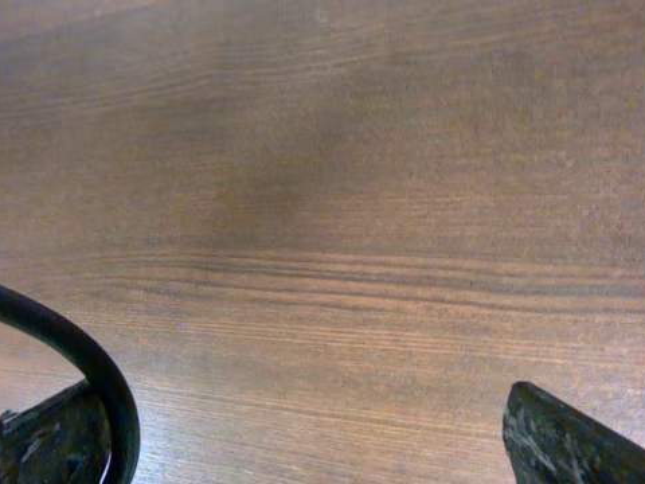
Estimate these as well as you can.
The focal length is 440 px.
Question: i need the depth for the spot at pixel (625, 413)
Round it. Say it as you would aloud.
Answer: twenty-three centimetres

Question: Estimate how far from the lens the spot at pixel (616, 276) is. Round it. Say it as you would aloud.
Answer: twenty-four centimetres

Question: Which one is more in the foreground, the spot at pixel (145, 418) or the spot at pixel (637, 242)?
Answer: the spot at pixel (637, 242)

